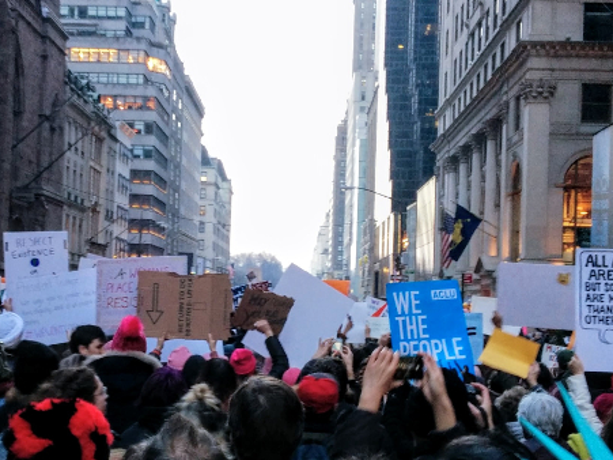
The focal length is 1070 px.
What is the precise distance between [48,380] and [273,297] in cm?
563

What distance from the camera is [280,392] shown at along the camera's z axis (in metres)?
4.56

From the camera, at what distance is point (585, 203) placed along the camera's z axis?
4916cm

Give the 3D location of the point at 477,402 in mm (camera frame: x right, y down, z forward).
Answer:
(860, 869, 5564)

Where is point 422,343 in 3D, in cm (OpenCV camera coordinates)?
(92, 91, 874)

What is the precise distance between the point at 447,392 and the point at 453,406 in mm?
80

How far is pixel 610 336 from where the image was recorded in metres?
8.91

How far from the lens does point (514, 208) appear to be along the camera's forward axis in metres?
52.7

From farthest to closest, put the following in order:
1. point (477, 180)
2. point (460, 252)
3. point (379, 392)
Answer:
point (477, 180)
point (460, 252)
point (379, 392)

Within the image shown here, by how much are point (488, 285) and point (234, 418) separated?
47.3 meters

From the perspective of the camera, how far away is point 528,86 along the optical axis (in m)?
48.7

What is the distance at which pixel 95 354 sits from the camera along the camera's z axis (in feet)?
28.0

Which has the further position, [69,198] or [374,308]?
[69,198]

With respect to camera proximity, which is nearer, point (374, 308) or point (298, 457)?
point (298, 457)

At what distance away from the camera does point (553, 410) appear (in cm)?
654

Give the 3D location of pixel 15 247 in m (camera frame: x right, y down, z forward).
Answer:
(-3.48, 0.21, 12.66)

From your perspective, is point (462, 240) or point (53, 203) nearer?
point (462, 240)

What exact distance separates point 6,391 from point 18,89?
4638cm

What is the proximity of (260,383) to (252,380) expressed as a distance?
0.06 meters

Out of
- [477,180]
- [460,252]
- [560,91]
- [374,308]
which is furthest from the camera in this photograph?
[477,180]

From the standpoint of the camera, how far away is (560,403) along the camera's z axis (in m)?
7.11

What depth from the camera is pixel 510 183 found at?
53.2m

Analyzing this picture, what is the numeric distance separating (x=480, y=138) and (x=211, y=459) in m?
59.7
